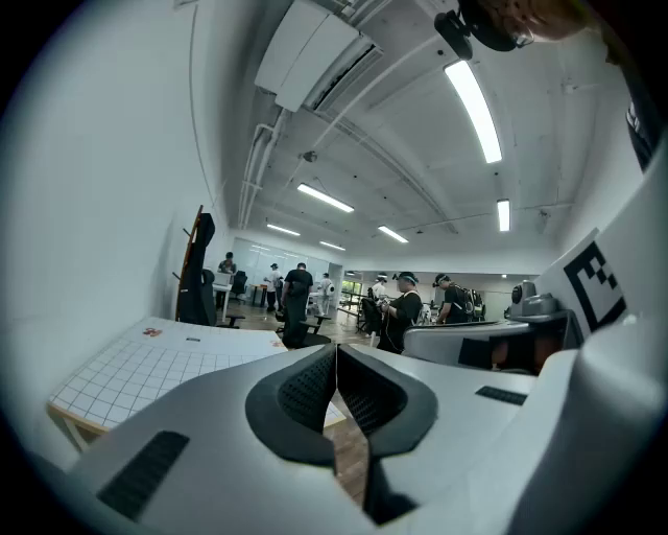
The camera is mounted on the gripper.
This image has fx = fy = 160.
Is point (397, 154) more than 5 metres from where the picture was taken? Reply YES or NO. NO
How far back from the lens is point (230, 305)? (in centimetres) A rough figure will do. 414 centimetres
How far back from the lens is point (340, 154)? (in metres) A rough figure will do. 2.62 metres
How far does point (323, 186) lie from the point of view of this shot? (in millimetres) 3834 millimetres
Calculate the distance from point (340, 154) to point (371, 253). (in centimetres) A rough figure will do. 404 centimetres
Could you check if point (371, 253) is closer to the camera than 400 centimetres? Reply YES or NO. NO
